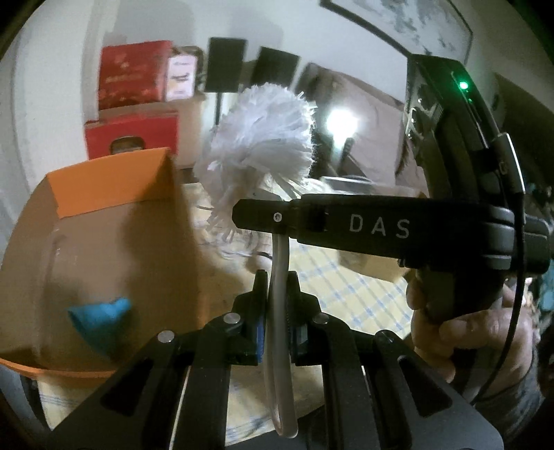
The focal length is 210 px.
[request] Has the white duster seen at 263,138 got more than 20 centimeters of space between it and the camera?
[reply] no
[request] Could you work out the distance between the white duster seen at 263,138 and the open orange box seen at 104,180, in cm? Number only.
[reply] 28.3
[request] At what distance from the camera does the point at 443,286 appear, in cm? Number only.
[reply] 7.1
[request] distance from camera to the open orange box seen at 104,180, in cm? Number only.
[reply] 25.7
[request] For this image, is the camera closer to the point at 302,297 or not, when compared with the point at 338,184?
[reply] yes
